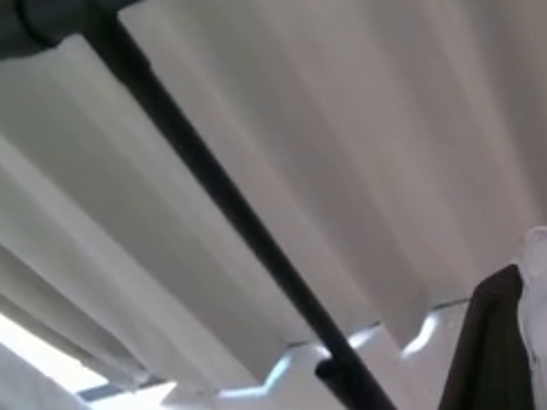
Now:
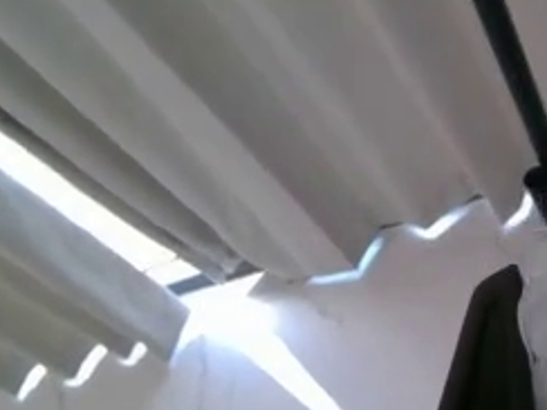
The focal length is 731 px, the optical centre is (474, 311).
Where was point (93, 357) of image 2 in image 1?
out of view
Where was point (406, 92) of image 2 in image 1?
[304, 230]
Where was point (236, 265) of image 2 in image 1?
[147, 376]
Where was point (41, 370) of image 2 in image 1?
out of view
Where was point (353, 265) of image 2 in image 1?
[259, 382]
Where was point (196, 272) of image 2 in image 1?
[105, 381]
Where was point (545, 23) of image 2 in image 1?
[429, 176]
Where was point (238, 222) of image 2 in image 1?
[148, 339]
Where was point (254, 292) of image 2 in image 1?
[166, 401]
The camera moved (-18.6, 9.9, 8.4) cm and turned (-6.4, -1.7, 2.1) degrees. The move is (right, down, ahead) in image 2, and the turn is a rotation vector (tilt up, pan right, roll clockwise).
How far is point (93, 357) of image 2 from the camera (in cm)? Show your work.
In image 1: out of view, so can't triangulate
Estimated depth ≈ 193.0 cm
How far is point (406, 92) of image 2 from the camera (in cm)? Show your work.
In image 1: (304, 230)
Lens distortion: small
Corrected for the turn = (304, 230) rotated by (6.4, 1.7, -2.1) degrees = (319, 153)
Disparity in x = 319 - 406 = -87 px
Pixels from centre = 319 - 474 = -155 px
Depth = (focal length · move right - pixels from centre · move ahead) / disparity = (731 · (-18.6) - (-155) · 8.4) / (-87) = (-13596.6 - (-1302)) / (-87) = -12294.6 / (-87) = 141.3 cm
